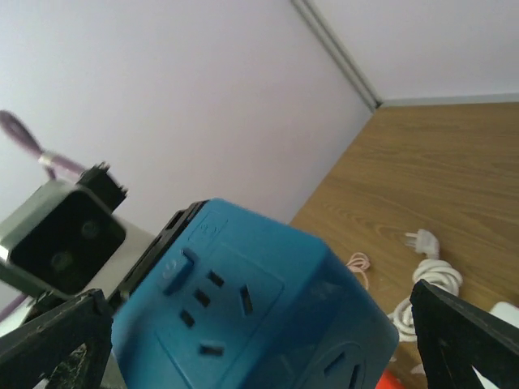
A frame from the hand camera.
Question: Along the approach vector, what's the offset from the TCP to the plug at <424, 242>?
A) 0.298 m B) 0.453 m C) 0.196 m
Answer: A) 0.298 m

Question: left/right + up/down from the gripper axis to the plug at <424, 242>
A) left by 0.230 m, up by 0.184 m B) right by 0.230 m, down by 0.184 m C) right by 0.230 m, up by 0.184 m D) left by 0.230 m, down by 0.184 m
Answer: B) right by 0.230 m, down by 0.184 m

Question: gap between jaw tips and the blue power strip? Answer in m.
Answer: 0.018 m

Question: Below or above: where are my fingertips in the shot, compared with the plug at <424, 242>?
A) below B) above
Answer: A) below

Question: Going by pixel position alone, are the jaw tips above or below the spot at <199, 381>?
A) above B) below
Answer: A) above

